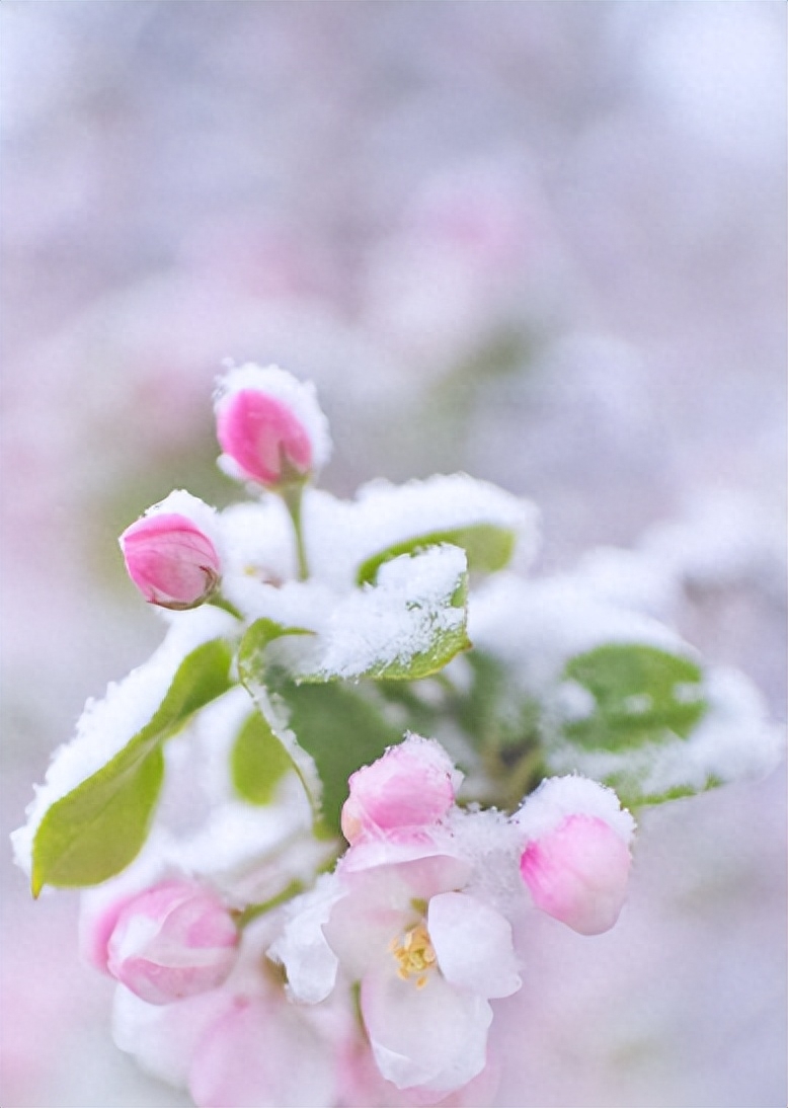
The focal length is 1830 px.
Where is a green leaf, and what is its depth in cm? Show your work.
Location: (124, 786)
Edges: (36, 894), (225, 644)
Size in pixels = sqrt((225 - 36)^2 + (894 - 644)^2) = 313 px
Actual size ≈ 3.5 cm
Distance from the camera = focal length * actual size / size in pixels = 1830 * 3.5 / 313 = 20.5 cm
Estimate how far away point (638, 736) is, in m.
0.207
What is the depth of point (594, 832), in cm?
18.8
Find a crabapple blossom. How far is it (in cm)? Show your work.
Location: (411, 961)
Edges: (356, 848), (469, 1081)
Size in pixels = sqrt((469 - 356)^2 + (1081 - 848)^2) = 259 px
Actual size ≈ 2.7 cm
Distance from the camera = focal length * actual size / size in pixels = 1830 * 2.7 / 259 = 19.1 cm
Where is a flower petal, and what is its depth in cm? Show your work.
Location: (424, 1030)
Edges: (362, 988), (482, 1069)
Size in pixels = sqrt((482 - 362)^2 + (1069 - 988)^2) = 145 px
Actual size ≈ 1.5 cm
Distance from the camera = focal length * actual size / size in pixels = 1830 * 1.5 / 145 = 18.9 cm
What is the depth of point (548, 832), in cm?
19.0
